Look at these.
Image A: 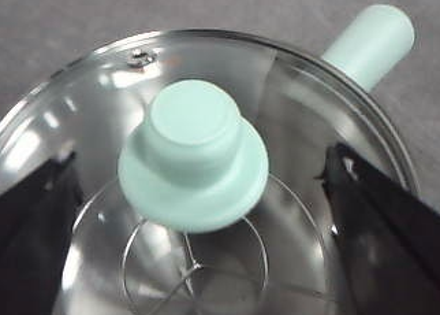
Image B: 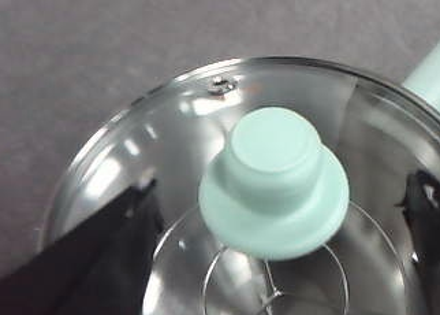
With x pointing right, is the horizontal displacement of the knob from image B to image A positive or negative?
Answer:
negative
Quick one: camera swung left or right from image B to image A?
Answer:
right
